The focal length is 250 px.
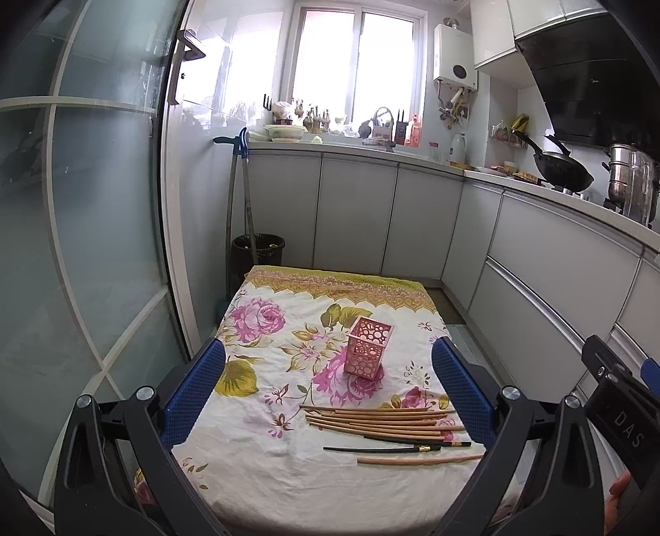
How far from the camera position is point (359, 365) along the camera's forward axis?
19.04 inches

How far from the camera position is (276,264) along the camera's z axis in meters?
1.212

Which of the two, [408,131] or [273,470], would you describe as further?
[408,131]

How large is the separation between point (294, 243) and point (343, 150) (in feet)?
1.884

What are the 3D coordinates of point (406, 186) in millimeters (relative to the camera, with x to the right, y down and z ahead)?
(414, -447, 1282)

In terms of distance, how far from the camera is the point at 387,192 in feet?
4.248

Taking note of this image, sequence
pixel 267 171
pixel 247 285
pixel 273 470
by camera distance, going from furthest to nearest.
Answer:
pixel 267 171, pixel 247 285, pixel 273 470

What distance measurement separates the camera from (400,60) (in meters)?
1.484

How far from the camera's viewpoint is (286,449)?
32.2 cm

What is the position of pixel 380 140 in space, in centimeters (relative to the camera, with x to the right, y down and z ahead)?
(34.7, -88.3, 156.2)

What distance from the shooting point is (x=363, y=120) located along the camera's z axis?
1.717 meters

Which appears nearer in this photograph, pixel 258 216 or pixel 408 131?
pixel 258 216

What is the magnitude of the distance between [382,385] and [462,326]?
0.957 m

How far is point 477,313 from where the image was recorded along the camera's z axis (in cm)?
107.5

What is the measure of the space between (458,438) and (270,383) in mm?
374

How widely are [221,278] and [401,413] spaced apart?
944 millimetres

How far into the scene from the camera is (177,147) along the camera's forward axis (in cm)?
42.0

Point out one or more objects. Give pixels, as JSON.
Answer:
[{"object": "black waste bin", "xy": [261, 247]}, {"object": "bright two-pane window", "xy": [357, 68]}, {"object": "frosted glass sliding door", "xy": [83, 205]}]
